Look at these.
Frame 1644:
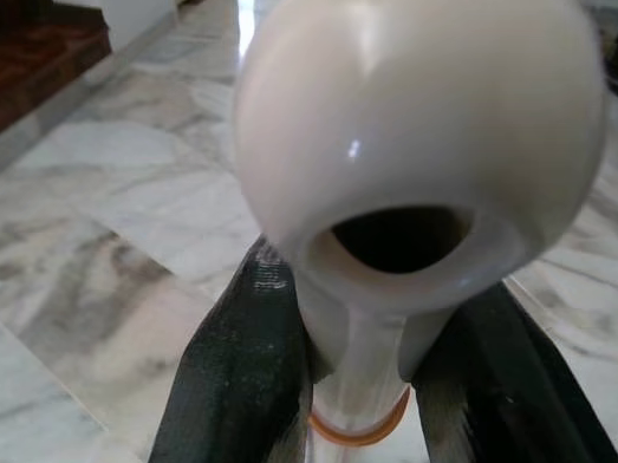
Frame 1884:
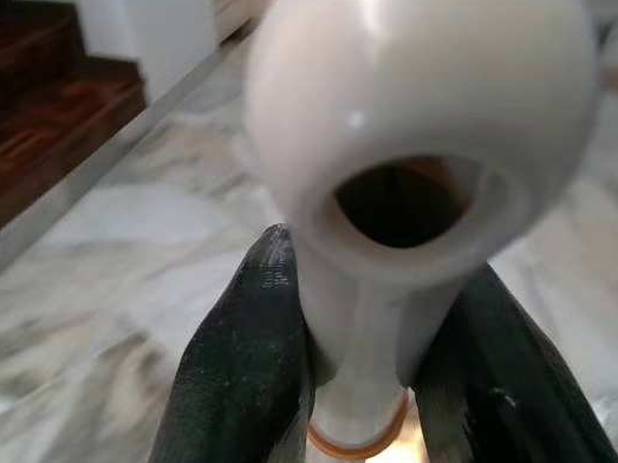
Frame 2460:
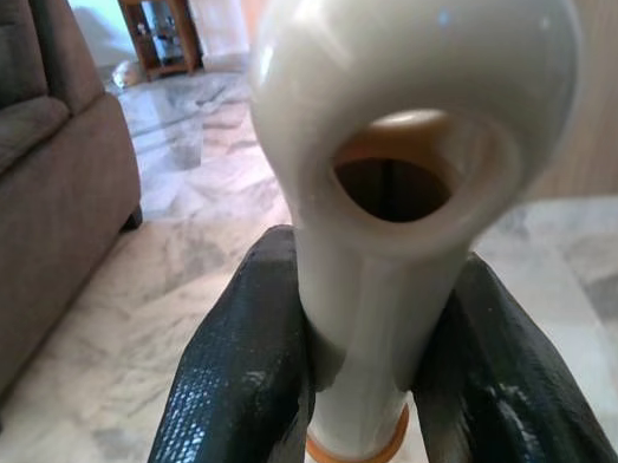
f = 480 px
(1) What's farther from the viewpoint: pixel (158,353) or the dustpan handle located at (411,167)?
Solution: Pixel (158,353).
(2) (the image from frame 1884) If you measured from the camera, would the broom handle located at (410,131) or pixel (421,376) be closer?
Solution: Should be the broom handle located at (410,131).
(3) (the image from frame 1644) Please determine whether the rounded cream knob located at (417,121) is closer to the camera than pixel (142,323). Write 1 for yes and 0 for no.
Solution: 1
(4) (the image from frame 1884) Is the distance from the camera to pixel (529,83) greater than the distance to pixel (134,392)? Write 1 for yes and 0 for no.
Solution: 0
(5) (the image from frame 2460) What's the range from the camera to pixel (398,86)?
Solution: That's 0.056 meters.
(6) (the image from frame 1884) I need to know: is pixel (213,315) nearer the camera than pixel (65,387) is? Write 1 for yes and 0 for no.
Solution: 1
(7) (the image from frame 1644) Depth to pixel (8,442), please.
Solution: Roughly 0.832 meters from the viewpoint.
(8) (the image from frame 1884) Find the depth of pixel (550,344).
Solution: The depth is 0.066 meters.
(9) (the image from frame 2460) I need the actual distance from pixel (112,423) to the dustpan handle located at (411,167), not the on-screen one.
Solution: I'd say 1.138 meters.
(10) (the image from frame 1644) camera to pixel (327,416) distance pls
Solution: 0.099 meters.
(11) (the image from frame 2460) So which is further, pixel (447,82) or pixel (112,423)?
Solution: Pixel (112,423) lies farther out.
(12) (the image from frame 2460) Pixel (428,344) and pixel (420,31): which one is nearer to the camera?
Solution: Pixel (420,31) is closest.
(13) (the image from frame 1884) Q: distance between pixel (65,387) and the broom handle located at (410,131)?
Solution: ~1.036 meters
